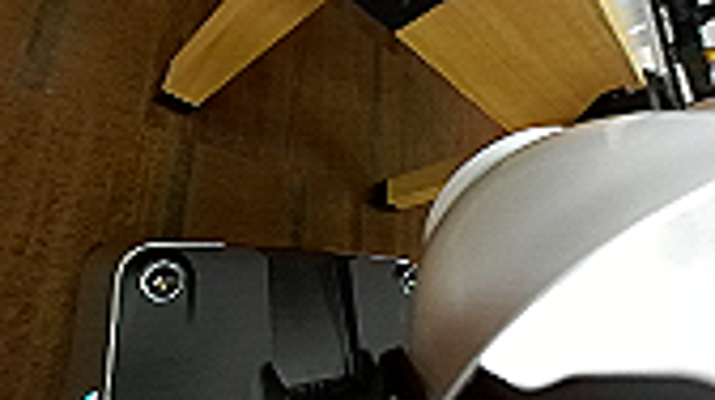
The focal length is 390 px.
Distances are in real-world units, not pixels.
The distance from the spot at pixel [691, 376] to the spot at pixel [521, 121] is 394mm.
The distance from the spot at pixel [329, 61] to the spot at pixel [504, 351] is 1253mm.
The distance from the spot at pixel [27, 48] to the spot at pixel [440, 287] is 928mm.
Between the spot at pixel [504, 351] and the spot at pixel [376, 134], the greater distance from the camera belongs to the spot at pixel [376, 134].
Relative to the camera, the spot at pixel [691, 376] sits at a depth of 126mm.
